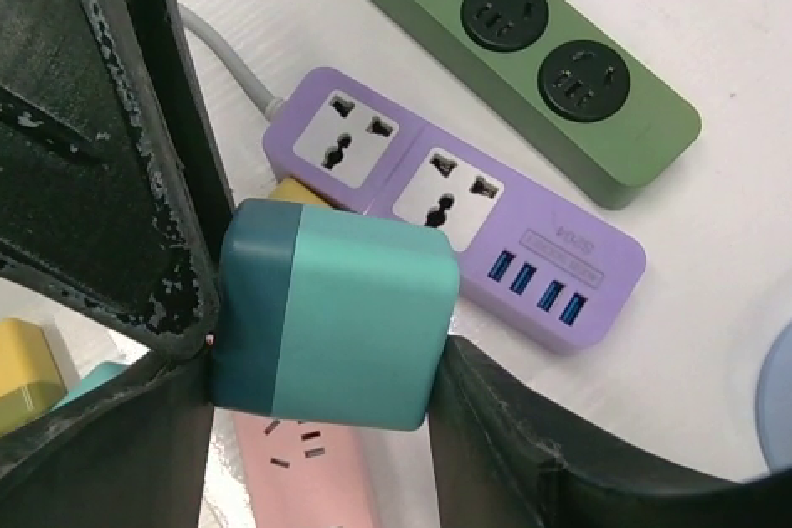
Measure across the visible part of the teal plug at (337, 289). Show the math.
True size ≈ 4.2 cm
Endpoints: (319, 421), (348, 213)
Size in pixels = √((348 − 319)² + (421 − 213)²) = 210 px
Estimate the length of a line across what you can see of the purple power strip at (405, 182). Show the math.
True size ≈ 15.6 cm
Endpoints: (284, 109), (620, 311)
Size in pixels = √((620 − 284)² + (311 − 109)²) = 392 px
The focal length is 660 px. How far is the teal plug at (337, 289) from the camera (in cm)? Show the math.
Distance from the camera = focal length × true size / size in pixels = 660 × 4.2 / 210 = 13.2 cm
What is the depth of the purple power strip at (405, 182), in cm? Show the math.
Distance from the camera = focal length × true size / size in pixels = 660 × 15.6 / 392 = 26.3 cm
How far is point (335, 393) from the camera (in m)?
0.129
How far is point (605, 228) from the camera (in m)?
0.254
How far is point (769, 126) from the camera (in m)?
0.286
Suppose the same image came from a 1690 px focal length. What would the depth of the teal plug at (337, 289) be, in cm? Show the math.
Distance from the camera = focal length × true size / size in pixels = 1690 × 4.2 / 210 = 33.8 cm
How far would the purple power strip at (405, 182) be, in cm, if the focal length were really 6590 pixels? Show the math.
Distance from the camera = focal length × true size / size in pixels = 6590 × 15.6 / 392 = 262.3 cm
